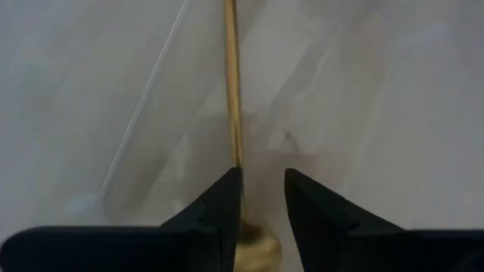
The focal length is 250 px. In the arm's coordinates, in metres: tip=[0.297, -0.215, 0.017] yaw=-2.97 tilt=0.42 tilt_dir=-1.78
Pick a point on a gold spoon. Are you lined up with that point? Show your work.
Gold spoon: pixel (233, 91)
Where the gripper would land: (257, 176)
Gap right in the image: about -0.013 m
Gap up in the image: about 0.044 m
Image right, in the arm's axes = (cos(yaw), sin(yaw)) = (cos(-2.97), sin(-2.97)) = (-0.985, -0.171)
Image up, in the arm's axes = (-sin(yaw), cos(yaw)) = (0.171, -0.985)
Move = gap right * image right + gap up * image up = -0.013 * (-0.985, -0.171) + 0.044 * (0.171, -0.985) = (0.020, -0.041) m
Goal = tip + move = (0.297, -0.215) + (0.020, -0.041) = (0.317, -0.256) m
Distance to move = sqrt(0.020^2 + (-0.041)^2) = 0.046 m
Lined up (within 0.02 m)? 0.046 >= 0.02, so no
